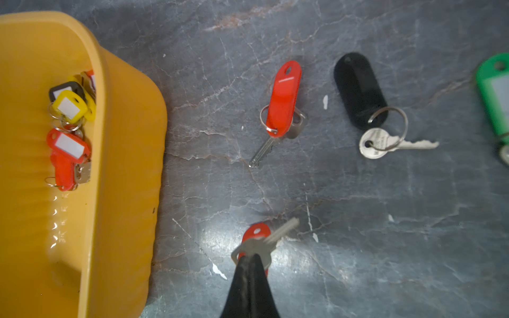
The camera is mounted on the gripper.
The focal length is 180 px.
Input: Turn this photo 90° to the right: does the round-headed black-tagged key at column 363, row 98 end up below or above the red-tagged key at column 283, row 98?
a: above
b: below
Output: b
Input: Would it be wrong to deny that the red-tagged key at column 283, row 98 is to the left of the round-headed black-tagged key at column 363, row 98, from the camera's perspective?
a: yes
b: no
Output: a
